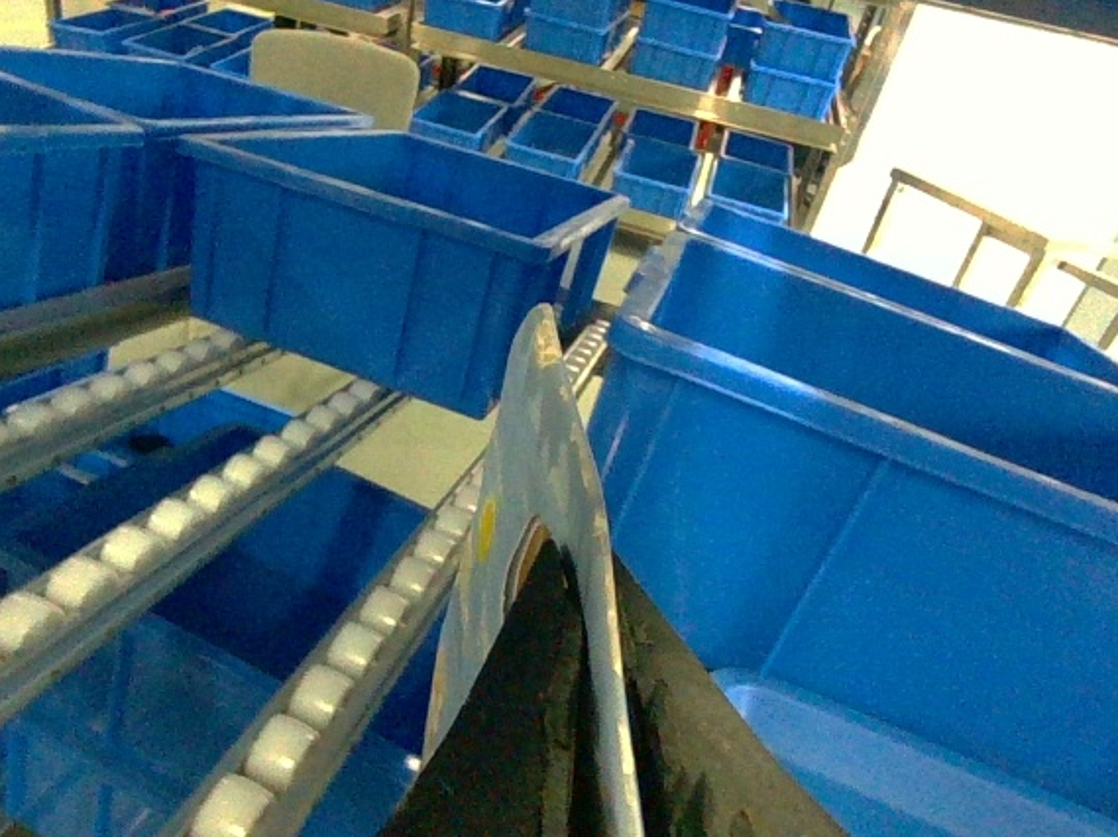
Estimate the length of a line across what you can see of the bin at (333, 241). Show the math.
True size ≈ 43.0 cm
Opposite edges: (196, 201), (578, 315)
Size in pixels = √((578 - 196)² + (315 - 201)²) = 399 px
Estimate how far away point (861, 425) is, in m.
0.354
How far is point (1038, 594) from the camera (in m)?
0.364
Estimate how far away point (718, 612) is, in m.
0.414
